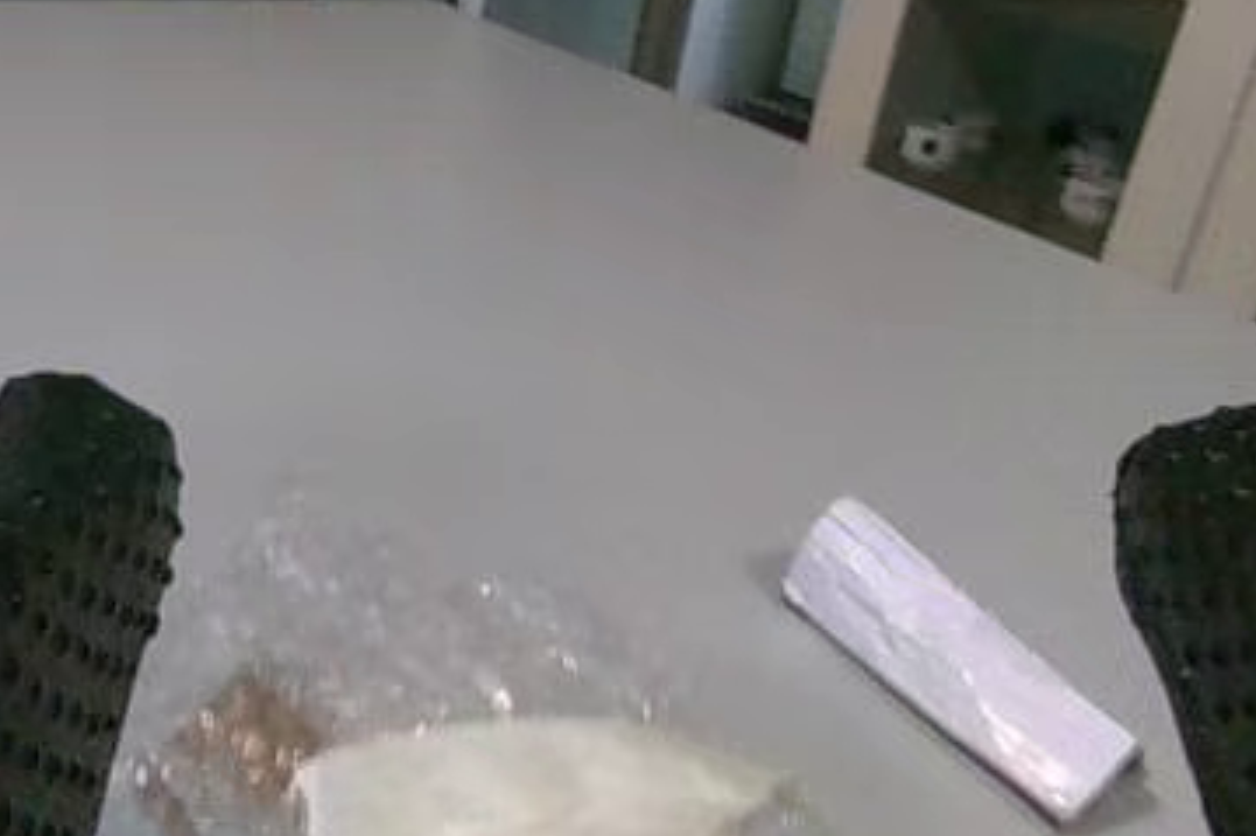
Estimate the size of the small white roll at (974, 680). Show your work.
Physical size ≈ 9.5 cm
Edge pixels: (806, 535), (1102, 792)
Apparent size = sqrt((1102 - 806)^2 + (792 - 535)^2) = 392 px
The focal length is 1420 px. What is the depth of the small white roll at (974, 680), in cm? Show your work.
Distance = focal length * physical size / apparent size = 1420 * 9.5 / 392 = 34.4 cm
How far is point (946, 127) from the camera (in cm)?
127.7
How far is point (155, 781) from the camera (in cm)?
23.3
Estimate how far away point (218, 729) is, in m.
0.24
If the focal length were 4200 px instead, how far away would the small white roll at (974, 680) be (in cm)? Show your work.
Distance = focal length * physical size / apparent size = 4200 * 9.5 / 392 = 101.8 cm
